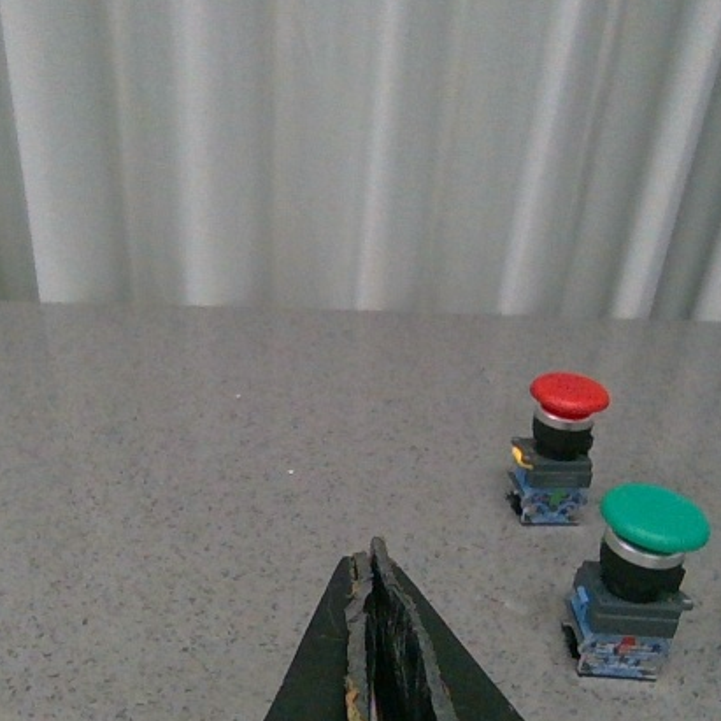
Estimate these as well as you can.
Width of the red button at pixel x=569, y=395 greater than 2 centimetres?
Yes.
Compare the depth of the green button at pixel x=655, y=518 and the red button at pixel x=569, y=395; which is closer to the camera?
The green button is in front.
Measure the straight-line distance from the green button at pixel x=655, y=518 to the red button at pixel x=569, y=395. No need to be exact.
roughly 10 centimetres
